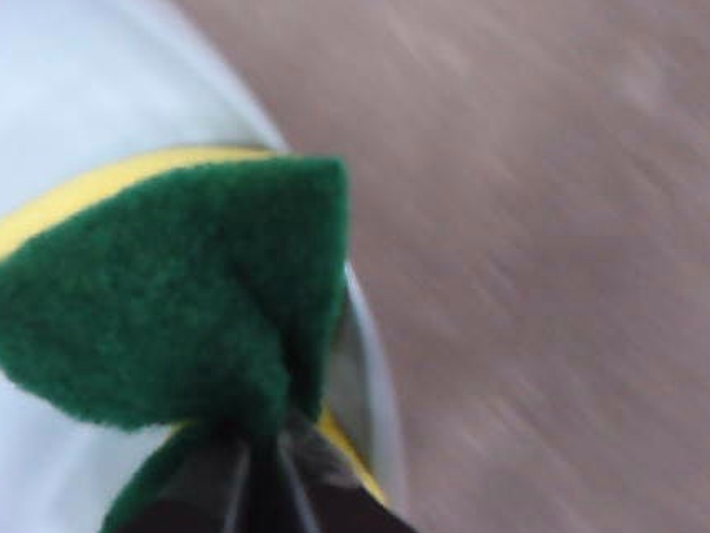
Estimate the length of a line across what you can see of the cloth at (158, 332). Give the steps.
Physical span ≈ 6.1 cm
Endpoints: (18, 384), (345, 265)
Apparent span = √((345 − 18)² + (384 − 265)²) = 348 px
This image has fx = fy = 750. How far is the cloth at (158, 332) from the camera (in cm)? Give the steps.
Depth = focal length × physical span ÷ apparent span = 750 × 6.1 ÷ 348 = 13.1 cm
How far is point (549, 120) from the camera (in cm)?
28.2
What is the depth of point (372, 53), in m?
0.279
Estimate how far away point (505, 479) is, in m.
0.256
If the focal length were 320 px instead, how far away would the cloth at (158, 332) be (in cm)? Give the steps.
Depth = focal length × physical span ÷ apparent span = 320 × 6.1 ÷ 348 = 5.6 cm
